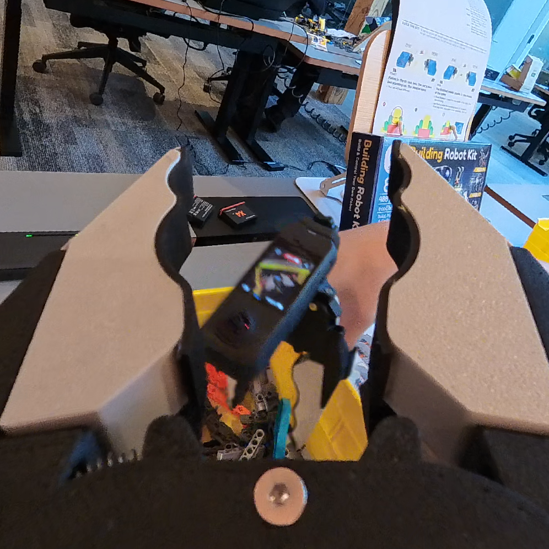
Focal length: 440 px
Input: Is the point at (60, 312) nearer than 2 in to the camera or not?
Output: No
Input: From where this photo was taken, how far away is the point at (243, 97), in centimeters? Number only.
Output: 245.2
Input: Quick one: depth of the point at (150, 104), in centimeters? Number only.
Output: 247.1
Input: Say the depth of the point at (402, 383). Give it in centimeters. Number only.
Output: 7.3
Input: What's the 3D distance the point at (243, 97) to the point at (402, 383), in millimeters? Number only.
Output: 2619
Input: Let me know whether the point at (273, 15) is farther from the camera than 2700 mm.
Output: No
